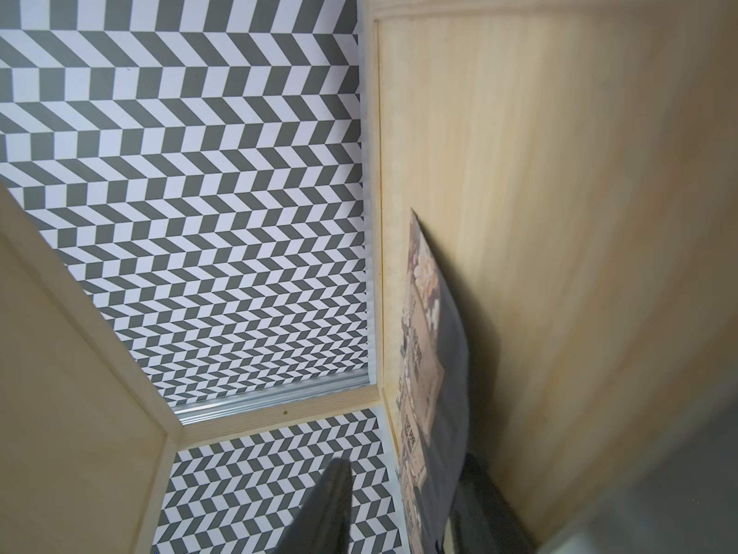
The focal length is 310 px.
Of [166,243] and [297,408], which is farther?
[166,243]

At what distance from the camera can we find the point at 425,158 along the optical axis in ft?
0.32

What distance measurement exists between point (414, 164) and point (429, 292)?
44 mm

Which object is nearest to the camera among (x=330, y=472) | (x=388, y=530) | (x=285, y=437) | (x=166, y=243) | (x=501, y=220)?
(x=501, y=220)

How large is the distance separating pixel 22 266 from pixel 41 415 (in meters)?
0.07

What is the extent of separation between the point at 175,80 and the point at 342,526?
1.238ft

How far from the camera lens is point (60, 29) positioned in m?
0.27

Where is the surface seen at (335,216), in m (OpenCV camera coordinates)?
(-0.046, -0.079, 0.445)

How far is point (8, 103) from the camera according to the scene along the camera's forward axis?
0.30m

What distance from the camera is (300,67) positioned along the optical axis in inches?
12.61

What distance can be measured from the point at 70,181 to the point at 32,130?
50 millimetres

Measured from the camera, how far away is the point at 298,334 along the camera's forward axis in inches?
23.90

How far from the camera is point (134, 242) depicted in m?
0.41

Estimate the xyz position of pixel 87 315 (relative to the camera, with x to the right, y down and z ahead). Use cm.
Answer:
(-17.5, 2.3, 19.6)

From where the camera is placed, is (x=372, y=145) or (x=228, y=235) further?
(x=228, y=235)

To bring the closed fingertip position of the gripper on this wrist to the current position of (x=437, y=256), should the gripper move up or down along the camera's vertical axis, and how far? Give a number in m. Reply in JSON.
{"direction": "up", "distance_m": 0.060}

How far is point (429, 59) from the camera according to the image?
0.281 feet

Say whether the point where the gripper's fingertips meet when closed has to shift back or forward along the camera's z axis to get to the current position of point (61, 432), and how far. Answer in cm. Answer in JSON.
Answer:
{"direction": "forward", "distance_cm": 7.5}

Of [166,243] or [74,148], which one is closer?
[74,148]

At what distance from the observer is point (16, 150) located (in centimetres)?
32.0

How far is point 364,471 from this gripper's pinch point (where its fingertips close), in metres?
0.57

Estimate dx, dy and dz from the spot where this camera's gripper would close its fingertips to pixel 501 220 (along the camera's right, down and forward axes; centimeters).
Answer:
(2.5, -6.5, -2.9)

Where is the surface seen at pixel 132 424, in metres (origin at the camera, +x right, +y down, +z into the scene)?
(-0.169, 0.098, 0.221)

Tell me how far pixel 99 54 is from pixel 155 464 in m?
0.33

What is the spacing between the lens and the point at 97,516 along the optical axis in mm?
181

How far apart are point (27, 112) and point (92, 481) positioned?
0.32 meters

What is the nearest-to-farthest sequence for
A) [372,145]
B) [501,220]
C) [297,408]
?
[501,220]
[372,145]
[297,408]
